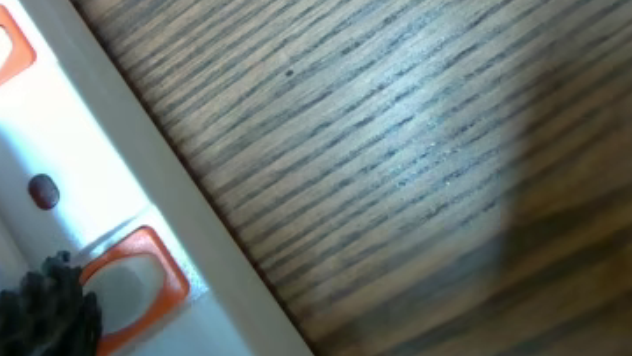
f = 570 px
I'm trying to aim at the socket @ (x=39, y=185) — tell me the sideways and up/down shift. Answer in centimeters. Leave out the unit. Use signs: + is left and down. [6.5, -1.1]
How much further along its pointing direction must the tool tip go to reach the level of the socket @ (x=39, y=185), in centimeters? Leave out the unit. 1.7
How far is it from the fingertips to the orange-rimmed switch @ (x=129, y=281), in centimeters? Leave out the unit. 4.7
